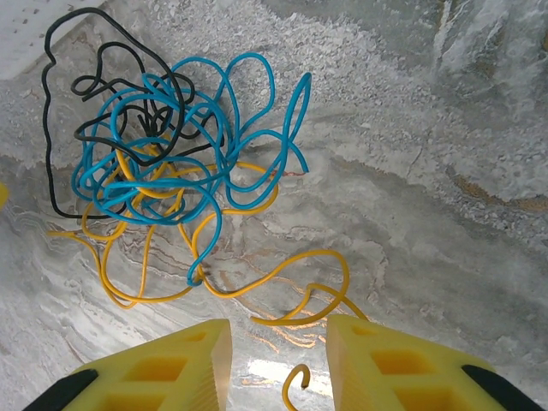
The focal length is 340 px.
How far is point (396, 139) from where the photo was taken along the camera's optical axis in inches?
4.75

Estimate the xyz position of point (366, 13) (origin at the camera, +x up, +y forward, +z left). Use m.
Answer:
(0.073, 0.126, -0.035)

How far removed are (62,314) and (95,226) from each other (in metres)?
0.068

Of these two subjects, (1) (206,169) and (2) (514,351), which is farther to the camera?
(1) (206,169)

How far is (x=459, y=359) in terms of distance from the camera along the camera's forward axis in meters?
0.066

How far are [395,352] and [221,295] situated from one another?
0.097m

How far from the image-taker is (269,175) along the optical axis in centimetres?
14.4

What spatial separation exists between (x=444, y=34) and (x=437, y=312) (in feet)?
0.312

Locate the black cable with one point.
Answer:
(50, 145)

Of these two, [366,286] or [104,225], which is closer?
[366,286]

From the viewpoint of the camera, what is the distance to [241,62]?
0.500ft

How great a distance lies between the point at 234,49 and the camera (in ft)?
0.507

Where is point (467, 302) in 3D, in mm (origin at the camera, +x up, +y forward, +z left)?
(-32, 109, -64)

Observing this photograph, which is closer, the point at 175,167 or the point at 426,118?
the point at 426,118

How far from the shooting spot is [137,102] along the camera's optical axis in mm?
178

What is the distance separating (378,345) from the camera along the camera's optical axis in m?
0.072

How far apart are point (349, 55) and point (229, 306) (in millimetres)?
119

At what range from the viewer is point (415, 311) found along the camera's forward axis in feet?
0.384
